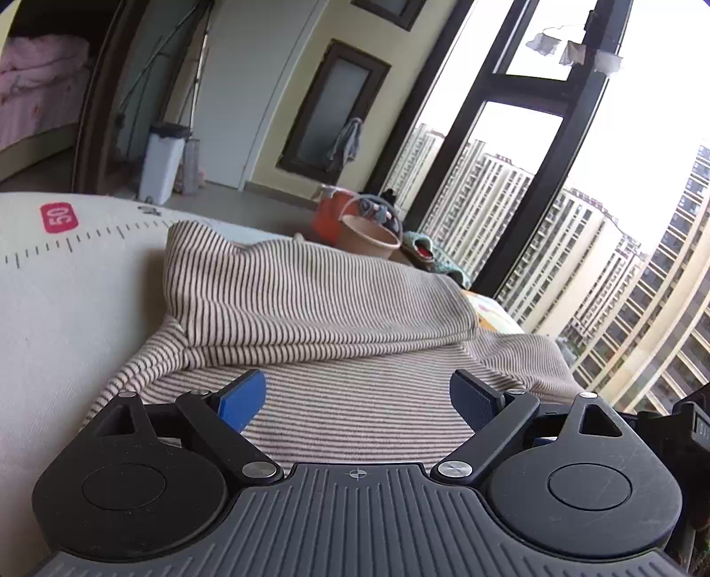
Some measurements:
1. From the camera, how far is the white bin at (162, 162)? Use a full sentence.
The distance from the camera to the white bin at (162, 162) is 1.29 m.
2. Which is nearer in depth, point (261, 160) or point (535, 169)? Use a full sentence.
Of point (261, 160) and point (535, 169), the one in front from the camera's view is point (535, 169).
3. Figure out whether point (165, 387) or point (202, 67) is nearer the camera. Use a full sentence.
Out of point (202, 67) and point (165, 387), closest to the camera is point (165, 387).
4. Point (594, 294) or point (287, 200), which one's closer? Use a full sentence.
The nearer to the camera, of point (287, 200) and point (594, 294), is point (594, 294).
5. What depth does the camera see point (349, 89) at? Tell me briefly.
The scene depth at point (349, 89) is 1.87 m.
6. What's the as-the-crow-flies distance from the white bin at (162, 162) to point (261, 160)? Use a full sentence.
Going straight from the white bin at (162, 162) to point (261, 160) covers 0.80 m.
